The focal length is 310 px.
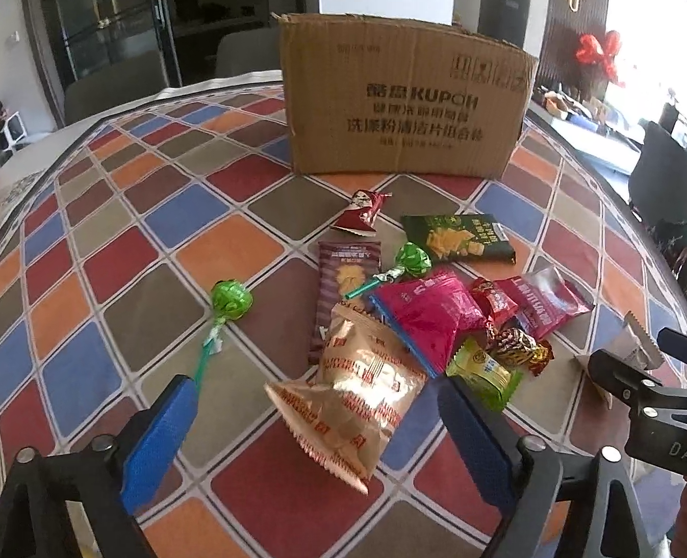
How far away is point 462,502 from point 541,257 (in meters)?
0.212

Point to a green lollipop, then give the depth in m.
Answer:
[230, 302], 0.172 m

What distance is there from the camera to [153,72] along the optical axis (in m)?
0.602

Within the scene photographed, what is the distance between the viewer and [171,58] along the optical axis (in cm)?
108.5

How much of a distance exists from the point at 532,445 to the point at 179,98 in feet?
2.378

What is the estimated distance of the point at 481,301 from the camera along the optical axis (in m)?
0.187

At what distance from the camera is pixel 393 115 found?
0.244 metres

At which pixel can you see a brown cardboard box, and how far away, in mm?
[403, 103], 235 mm

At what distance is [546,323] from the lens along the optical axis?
0.180m

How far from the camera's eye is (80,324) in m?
0.173

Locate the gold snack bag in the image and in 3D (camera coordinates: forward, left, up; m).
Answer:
[357, 394], at (0.126, -0.007, -0.048)

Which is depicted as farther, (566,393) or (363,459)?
(566,393)

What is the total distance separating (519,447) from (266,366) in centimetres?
13.9

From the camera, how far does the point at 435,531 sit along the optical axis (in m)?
0.112

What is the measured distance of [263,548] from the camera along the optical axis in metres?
0.104

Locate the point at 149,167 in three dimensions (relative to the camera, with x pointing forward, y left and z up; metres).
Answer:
(0.312, 0.232, 0.139)

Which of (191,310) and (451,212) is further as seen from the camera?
(451,212)

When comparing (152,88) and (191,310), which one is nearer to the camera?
(191,310)

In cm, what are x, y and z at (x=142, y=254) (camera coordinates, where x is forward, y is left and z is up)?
(22.0, 16.5, 2.2)

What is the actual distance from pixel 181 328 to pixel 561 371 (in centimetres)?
25.8
